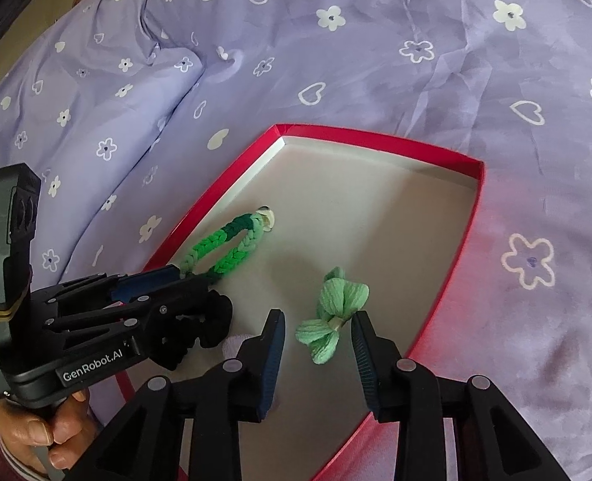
camera range to the spot at x=113, y=141:
387 mm
the pale green bow at x=332, y=319–the spot at x=454, y=306 distance:
70 mm
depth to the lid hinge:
no lid hinge in this image
the spot at x=125, y=295 depth estimate:
153 mm
